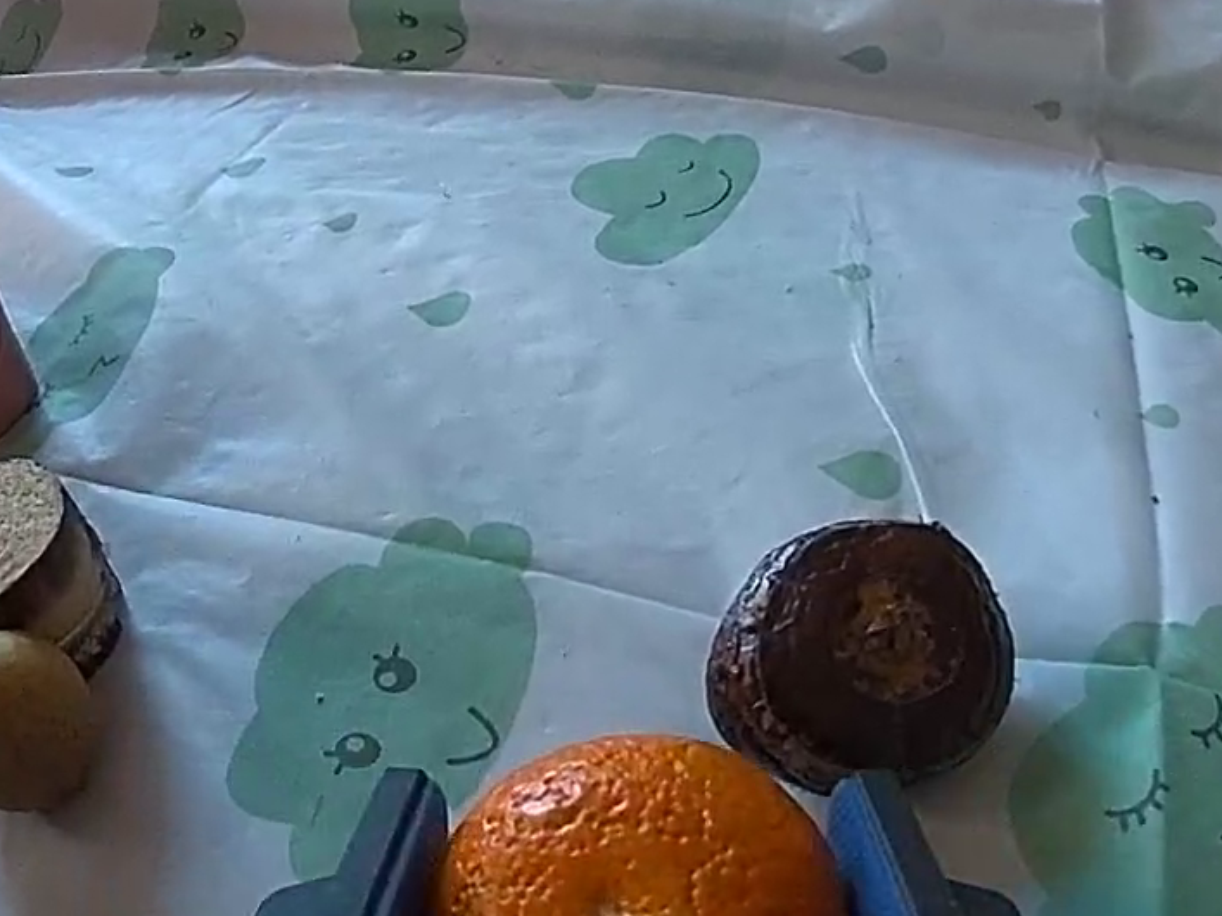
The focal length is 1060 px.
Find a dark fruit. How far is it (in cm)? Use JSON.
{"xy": [861, 655], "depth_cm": 13.4}
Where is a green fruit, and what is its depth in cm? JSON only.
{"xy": [23, 719], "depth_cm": 13.4}
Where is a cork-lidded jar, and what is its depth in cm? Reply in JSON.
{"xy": [14, 569], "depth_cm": 14.3}
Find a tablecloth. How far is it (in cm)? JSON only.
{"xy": [965, 232], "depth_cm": 23.8}
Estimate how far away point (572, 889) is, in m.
0.098
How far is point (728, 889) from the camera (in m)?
0.096
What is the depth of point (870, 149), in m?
0.270
